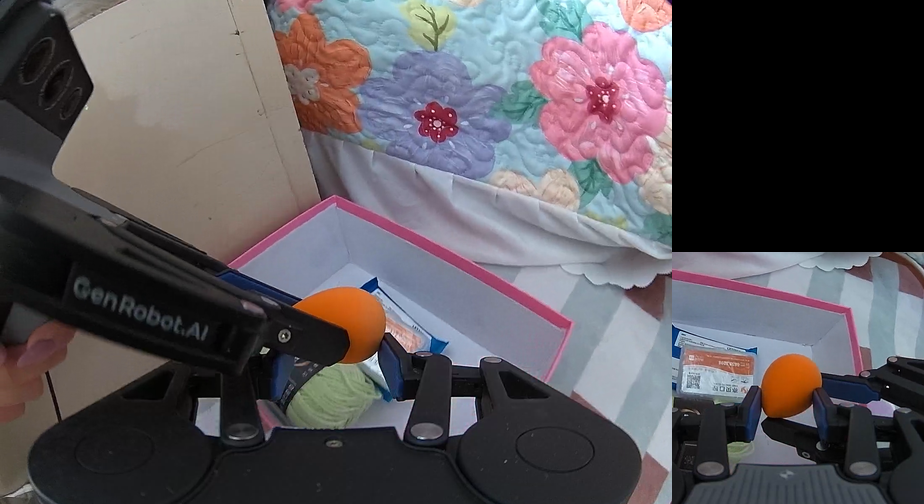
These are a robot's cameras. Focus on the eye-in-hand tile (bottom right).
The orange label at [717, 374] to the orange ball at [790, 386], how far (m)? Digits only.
0.147
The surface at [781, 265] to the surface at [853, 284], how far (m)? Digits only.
0.146
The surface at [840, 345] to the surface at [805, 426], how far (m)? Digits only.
0.200
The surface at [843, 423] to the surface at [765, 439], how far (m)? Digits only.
0.235
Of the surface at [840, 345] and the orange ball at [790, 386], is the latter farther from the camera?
No.
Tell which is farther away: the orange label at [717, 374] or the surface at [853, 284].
surface at [853, 284]
